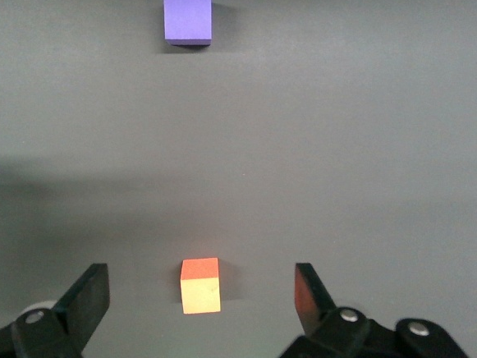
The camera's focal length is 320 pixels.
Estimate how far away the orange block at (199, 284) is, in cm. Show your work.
True size ~ 8.5 cm
Edge pixels: (198, 258), (201, 312)
Size in the image = sqrt((201 - 198)**2 + (312 - 258)**2) = 54 px
Distance from the camera = focal length * true size / size in the image = 320 * 8.5 / 54 = 50.4 cm
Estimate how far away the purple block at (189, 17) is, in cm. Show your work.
True size ~ 6.1 cm
Edge pixels: (164, 17), (211, 17)
Size in the image = 211 - 164 = 47 px
Distance from the camera = focal length * true size / size in the image = 320 * 6.1 / 47 = 41.5 cm
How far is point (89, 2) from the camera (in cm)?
45.8
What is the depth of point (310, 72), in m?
0.49
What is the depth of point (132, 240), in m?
0.54
